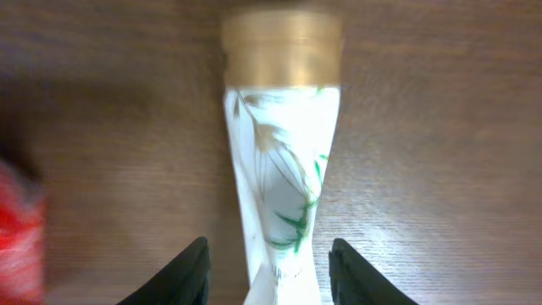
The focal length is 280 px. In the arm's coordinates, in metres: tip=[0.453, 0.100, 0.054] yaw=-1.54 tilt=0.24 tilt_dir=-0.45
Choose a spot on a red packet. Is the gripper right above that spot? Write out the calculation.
Red packet: pixel (21, 191)
Going straight down, the gripper lands at: (256, 190)
Gap right in the image ≈ -0.119 m
Gap up in the image ≈ 0.005 m
Image right, in the arm's axes = (cos(yaw), sin(yaw)) = (cos(-1.54), sin(-1.54)) = (0.031, -1.000)
Image up, in the arm's axes = (-sin(yaw), cos(yaw)) = (1.000, 0.031)
Move = gap right · image right + gap up · image up = -0.119 · (0.031, -1.000) + 0.005 · (1.000, 0.031) = (0.001, 0.119) m
New position = tip + move = (0.453, 0.100) + (0.001, 0.119) = (0.454, 0.219) m
Length of the move = √(0.001² + 0.119²) = 0.119 m
Lined up (within 0.02 m)? 0.119 ≥ 0.02, so no
